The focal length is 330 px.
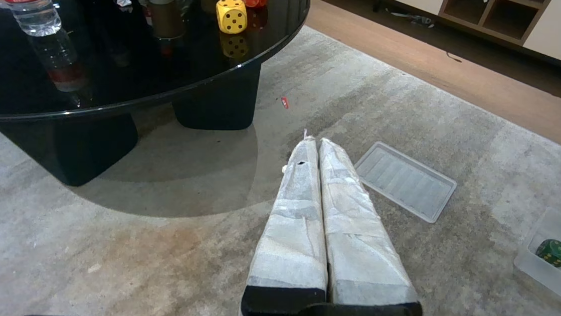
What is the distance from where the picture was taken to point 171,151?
39.88 inches

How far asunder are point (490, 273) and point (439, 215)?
7.01 inches

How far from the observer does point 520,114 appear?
3.931 ft

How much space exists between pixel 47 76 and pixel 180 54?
0.21m

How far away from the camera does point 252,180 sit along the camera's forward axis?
3.081 ft

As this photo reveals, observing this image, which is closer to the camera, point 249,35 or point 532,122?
point 249,35

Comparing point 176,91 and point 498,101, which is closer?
point 176,91

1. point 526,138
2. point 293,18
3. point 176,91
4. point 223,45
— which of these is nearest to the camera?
point 176,91

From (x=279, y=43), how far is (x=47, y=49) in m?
0.41

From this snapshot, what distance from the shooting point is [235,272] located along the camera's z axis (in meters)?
0.75

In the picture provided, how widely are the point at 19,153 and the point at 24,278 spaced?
0.45m

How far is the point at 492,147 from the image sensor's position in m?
1.06

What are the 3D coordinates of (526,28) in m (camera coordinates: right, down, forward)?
(1.002, -0.526, 1.302)

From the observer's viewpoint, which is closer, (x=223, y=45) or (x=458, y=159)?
(x=223, y=45)

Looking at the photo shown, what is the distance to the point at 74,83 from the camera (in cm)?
51.3

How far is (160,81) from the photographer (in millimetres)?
519

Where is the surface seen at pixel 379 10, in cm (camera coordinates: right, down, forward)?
(54.6, -81.3, 178.5)

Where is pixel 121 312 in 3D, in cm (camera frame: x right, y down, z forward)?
(-34.1, 33.1, 68.1)

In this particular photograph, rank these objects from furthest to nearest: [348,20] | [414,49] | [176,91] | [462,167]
[348,20] → [414,49] → [462,167] → [176,91]

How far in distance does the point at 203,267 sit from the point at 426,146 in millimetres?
783

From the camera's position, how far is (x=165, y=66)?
54.7cm

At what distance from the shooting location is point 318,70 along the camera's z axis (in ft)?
4.43

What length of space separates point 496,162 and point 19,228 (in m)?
1.38
